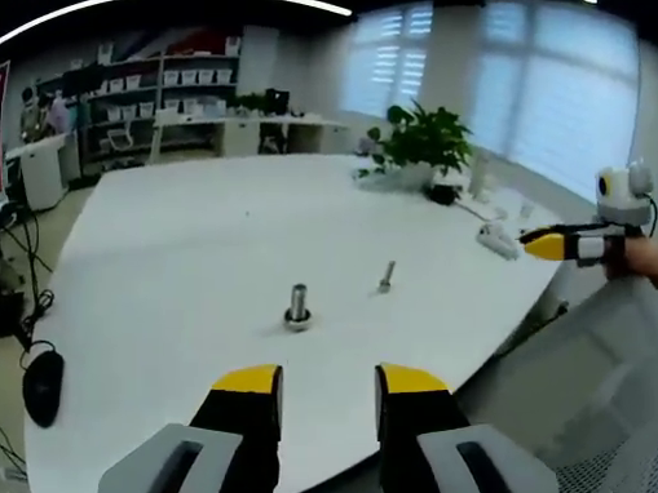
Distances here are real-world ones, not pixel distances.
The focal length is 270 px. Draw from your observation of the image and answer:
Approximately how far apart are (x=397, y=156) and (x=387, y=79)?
9.592ft

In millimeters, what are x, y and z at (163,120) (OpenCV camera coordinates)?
(-1734, -1324, 2274)

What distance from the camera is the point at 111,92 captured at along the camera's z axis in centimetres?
323.8

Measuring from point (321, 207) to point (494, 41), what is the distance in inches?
105.27

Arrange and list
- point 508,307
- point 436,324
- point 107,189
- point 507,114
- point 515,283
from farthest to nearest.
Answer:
point 507,114 > point 107,189 > point 515,283 > point 508,307 > point 436,324

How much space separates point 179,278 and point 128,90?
17.779ft

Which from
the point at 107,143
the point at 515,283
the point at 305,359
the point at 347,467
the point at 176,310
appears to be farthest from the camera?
the point at 107,143

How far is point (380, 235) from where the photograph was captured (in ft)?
2.175

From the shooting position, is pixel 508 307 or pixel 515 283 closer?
pixel 508 307

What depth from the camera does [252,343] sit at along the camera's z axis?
1.095 ft

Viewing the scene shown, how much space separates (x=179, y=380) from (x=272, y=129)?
13.555 ft

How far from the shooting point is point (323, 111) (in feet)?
14.436

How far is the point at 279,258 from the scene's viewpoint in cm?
51.5

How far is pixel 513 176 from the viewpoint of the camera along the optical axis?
6.515 feet

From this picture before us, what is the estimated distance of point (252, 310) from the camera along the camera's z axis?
387 millimetres

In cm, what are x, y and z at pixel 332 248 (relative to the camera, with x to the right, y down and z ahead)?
(0.8, 0.4, 57.3)

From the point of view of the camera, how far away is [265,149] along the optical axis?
3.998 meters

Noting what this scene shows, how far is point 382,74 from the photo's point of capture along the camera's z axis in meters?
3.181

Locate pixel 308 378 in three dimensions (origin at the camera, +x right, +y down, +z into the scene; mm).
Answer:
(-24, 159, 302)

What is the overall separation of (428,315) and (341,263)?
0.192 metres

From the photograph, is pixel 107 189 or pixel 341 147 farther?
pixel 341 147

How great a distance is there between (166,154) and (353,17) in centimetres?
393.8

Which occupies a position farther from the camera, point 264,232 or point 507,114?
point 507,114
